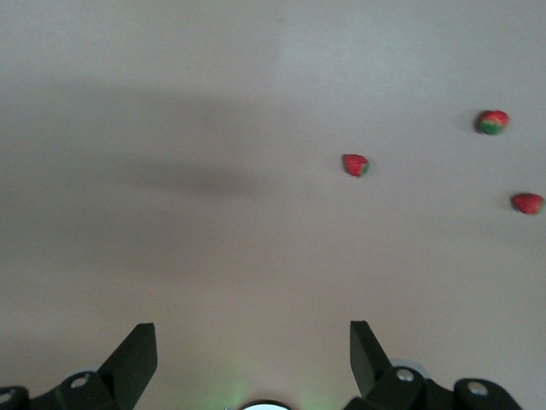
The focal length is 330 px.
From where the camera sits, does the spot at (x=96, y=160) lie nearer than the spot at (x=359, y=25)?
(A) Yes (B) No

B

